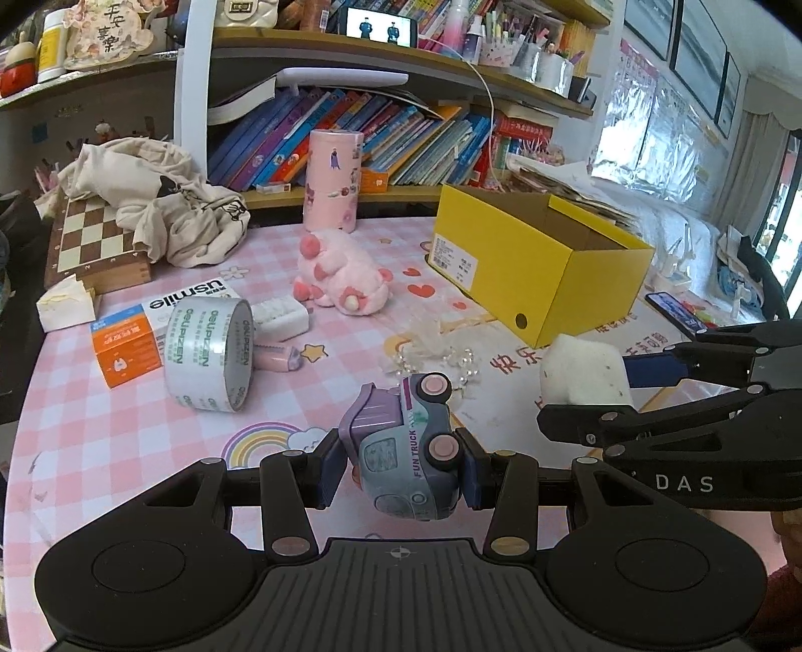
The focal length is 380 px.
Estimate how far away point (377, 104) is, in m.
0.609
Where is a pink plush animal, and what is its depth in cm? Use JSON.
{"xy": [341, 281], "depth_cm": 35.9}
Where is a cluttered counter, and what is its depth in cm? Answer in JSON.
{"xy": [101, 452], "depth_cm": 20.2}
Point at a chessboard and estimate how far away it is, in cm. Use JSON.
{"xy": [90, 241], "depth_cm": 32.7}
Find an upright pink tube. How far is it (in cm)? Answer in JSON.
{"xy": [334, 181], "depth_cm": 50.9}
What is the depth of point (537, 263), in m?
0.360
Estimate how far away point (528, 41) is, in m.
0.554
